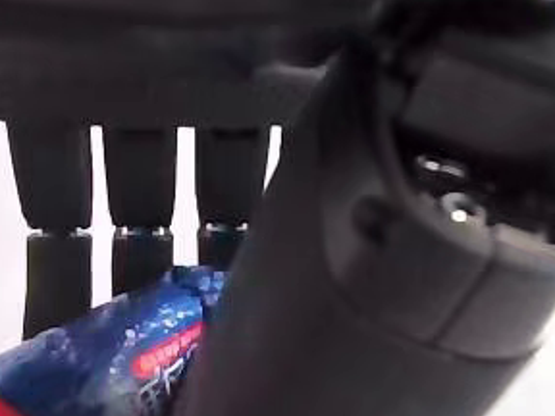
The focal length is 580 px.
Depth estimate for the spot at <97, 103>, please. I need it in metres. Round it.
0.10 m.
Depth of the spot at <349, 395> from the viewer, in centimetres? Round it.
6 cm.
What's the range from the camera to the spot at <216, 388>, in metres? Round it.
0.07 m.
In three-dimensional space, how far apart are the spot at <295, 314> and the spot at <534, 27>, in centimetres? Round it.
3 cm.
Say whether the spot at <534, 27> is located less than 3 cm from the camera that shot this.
No.
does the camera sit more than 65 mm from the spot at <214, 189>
Yes.
